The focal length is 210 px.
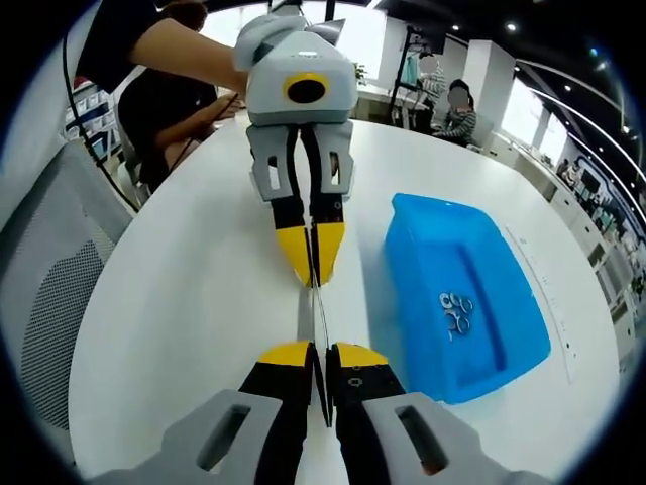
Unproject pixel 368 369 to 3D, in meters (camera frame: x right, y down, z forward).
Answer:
(0.019, 0.051, 0.078)

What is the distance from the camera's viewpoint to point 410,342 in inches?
5.15

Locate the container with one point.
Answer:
(505, 334)

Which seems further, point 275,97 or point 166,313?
point 166,313

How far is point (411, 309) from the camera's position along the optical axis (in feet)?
0.449

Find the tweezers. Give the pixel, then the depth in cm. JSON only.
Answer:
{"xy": [318, 306], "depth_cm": 15.5}

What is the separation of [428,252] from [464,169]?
0.372 m

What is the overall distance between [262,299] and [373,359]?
97mm

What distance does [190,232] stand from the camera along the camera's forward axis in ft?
0.625

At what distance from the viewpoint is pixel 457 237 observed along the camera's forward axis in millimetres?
204

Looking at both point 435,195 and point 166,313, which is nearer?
point 166,313

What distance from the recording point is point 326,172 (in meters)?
0.148

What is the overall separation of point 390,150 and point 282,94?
0.352 metres

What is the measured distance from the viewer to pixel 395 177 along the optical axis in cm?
31.1

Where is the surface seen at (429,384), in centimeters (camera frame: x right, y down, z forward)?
(6.1, 8.0, 9.4)

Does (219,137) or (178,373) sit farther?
(219,137)

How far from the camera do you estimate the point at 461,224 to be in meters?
0.194

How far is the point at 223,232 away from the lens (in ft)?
0.641

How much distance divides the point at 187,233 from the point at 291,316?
14.1 centimetres
